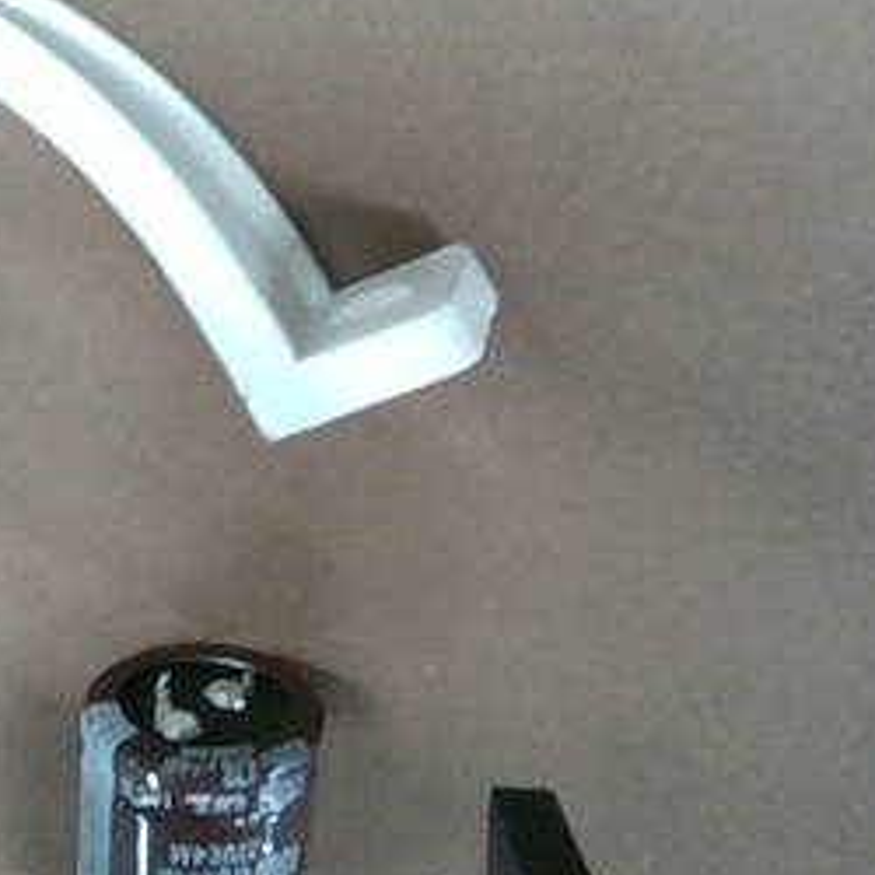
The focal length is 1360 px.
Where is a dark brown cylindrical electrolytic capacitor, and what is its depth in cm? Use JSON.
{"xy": [201, 740], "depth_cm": 16.4}
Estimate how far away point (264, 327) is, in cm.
14.3
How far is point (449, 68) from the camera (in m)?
0.16
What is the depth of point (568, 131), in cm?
15.9
